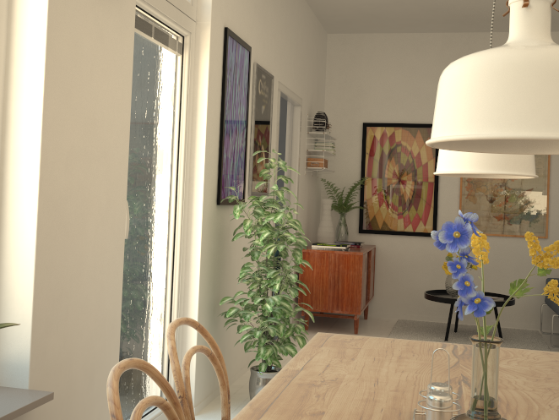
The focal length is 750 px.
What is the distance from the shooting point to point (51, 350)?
246 cm

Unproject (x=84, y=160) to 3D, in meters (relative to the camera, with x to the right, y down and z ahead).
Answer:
(-0.68, -0.18, 2.62)

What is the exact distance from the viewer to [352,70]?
771 centimetres

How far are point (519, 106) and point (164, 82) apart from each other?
302 cm

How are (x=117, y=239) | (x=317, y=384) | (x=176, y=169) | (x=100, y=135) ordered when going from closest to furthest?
(x=317, y=384) → (x=100, y=135) → (x=117, y=239) → (x=176, y=169)

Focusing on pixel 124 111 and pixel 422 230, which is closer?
pixel 124 111

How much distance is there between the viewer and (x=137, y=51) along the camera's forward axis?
3.30 metres

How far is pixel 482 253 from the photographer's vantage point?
1117 millimetres

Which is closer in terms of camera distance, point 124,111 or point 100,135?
point 100,135

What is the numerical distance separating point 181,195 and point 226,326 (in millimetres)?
1005

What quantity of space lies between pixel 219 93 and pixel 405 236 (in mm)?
3943

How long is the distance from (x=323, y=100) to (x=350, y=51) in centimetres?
58

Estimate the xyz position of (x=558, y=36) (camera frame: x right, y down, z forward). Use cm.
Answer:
(272, -169, 729)

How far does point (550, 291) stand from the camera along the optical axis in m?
1.01

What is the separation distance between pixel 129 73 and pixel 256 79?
6.48ft

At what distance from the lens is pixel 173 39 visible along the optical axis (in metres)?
3.73

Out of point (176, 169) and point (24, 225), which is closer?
point (24, 225)

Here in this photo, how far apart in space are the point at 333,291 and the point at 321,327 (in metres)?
0.57

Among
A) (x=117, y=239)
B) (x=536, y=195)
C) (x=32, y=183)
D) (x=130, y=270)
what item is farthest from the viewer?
(x=536, y=195)

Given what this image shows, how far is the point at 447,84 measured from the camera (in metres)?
0.85

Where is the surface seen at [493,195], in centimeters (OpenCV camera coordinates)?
(211, -14, 742)

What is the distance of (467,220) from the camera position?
40.9 inches

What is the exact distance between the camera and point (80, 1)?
8.27 ft
